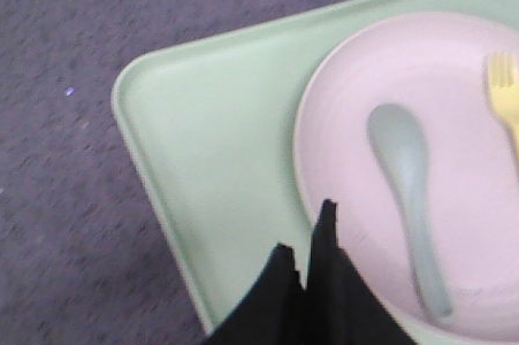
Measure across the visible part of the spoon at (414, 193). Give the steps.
Real size ≈ 13.2 cm
Edges: (386, 105), (451, 309)
Size in pixels = √((451 − 386)² + (309 − 105)²) = 214 px
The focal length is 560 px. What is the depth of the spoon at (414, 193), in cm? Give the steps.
Distance = focal length × real size / size in pixels = 560 × 13.2 / 214 = 34.5 cm
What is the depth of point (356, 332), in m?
0.084
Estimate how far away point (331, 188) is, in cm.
33.9
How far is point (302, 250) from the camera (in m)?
0.334
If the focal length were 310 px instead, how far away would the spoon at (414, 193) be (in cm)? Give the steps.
Distance = focal length × real size / size in pixels = 310 × 13.2 / 214 = 19.1 cm
